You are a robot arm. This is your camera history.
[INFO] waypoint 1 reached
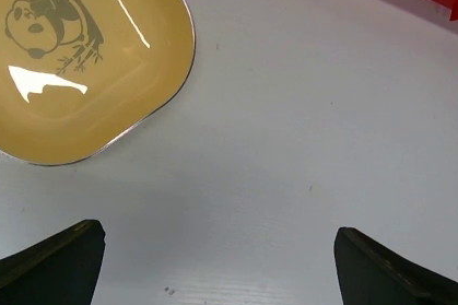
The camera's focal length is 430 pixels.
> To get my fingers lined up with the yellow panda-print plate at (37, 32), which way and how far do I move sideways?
left: 11.6cm
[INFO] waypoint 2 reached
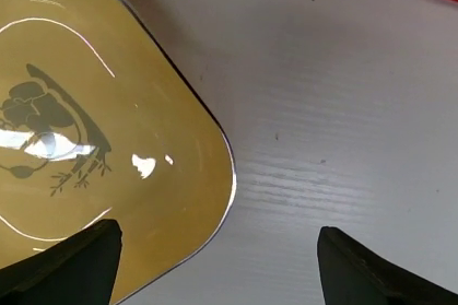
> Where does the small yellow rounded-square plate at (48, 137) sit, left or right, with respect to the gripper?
left
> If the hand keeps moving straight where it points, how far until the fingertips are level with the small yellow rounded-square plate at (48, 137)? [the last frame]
about 5.4cm
